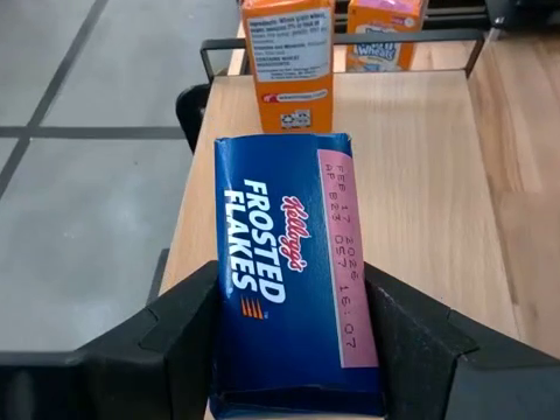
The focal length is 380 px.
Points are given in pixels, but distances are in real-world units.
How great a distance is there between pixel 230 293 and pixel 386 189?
18.2 cm

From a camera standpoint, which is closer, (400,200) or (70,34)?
(400,200)

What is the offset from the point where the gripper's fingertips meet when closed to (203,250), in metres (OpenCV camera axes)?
(-0.051, 0.005, 0.124)

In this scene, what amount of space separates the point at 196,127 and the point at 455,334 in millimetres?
479

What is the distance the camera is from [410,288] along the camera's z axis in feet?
0.290

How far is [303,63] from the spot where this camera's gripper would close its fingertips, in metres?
0.115

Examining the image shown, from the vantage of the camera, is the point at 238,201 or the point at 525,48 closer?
the point at 238,201

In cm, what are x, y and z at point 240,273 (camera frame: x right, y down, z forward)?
(-0.9, 1.5, 8.6)

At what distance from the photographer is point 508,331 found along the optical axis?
0.650 feet

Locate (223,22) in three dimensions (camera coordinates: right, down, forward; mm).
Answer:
(-307, -1006, 2016)

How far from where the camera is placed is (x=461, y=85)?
0.285 m

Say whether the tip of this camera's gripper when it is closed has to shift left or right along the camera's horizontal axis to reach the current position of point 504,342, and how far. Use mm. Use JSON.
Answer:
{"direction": "right", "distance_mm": 34}

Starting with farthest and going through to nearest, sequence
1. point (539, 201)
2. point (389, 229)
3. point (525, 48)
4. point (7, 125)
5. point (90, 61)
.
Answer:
point (90, 61) → point (7, 125) → point (525, 48) → point (539, 201) → point (389, 229)

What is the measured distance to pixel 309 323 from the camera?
0.274 feet

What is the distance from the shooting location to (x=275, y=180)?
92 millimetres

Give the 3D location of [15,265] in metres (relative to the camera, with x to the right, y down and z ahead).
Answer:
(-1.014, 0.213, 1.376)

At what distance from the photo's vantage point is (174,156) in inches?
61.83

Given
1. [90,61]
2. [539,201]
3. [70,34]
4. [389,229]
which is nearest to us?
[389,229]

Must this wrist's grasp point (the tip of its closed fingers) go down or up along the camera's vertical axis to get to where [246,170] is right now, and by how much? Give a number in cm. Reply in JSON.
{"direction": "up", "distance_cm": 3.0}

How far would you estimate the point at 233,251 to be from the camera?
8.8 cm

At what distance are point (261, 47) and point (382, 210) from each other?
0.402ft

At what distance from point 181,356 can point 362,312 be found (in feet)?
0.139

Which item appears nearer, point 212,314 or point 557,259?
point 212,314

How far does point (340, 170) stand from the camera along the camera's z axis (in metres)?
0.096

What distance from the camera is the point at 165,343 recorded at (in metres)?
0.060

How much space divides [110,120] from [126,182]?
392 millimetres
